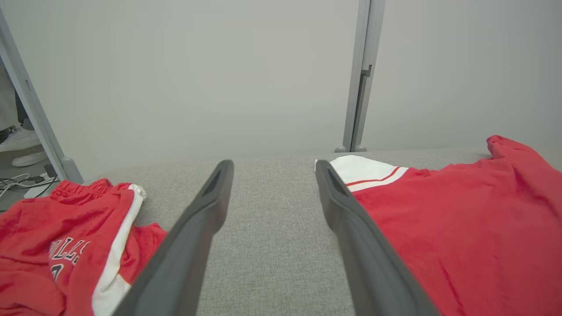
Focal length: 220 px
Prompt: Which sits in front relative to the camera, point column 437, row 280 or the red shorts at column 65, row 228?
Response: point column 437, row 280

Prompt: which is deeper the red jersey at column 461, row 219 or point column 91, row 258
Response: red jersey at column 461, row 219

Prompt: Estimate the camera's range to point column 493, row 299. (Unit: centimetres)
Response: 15.5

